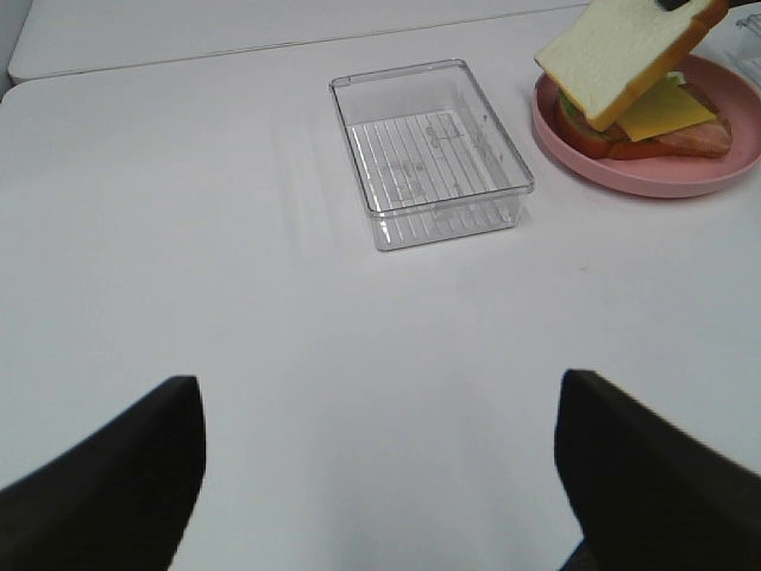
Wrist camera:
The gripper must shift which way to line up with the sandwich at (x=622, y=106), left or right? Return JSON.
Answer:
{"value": "right"}
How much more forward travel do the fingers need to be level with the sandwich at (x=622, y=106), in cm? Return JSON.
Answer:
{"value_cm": 39.4}
